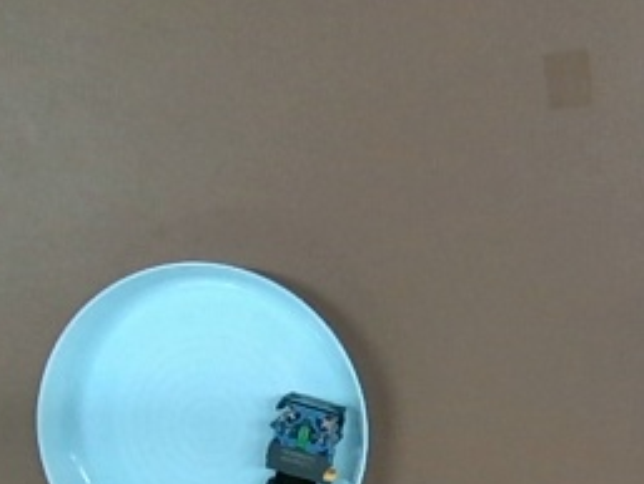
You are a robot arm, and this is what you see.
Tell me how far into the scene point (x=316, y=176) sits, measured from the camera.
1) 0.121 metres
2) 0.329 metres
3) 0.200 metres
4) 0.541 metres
4
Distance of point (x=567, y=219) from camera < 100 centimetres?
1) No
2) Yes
2
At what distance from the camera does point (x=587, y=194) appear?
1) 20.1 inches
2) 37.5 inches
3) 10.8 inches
1
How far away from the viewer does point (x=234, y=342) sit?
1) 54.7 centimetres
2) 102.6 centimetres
1
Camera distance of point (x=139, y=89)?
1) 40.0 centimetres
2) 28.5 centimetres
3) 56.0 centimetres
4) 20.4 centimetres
3
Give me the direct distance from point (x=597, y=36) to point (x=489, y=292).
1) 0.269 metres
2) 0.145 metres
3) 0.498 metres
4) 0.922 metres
2
